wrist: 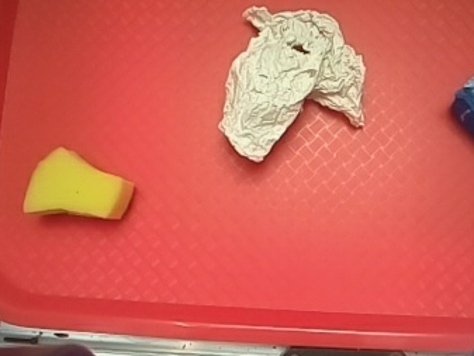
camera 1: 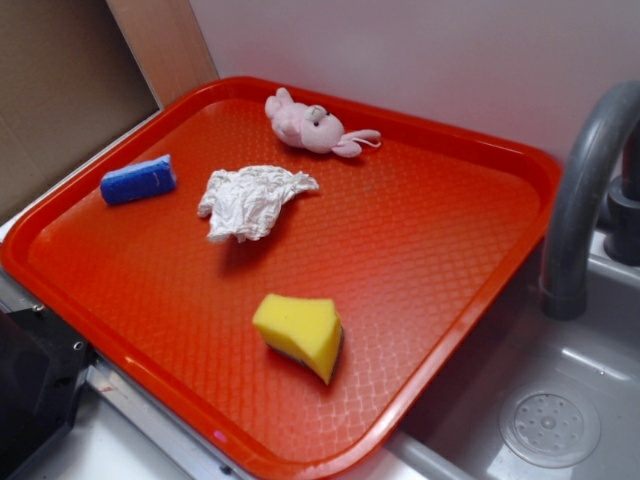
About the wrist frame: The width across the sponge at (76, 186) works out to 3.6 centimeters.
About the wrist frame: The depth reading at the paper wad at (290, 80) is 29.3 centimeters.
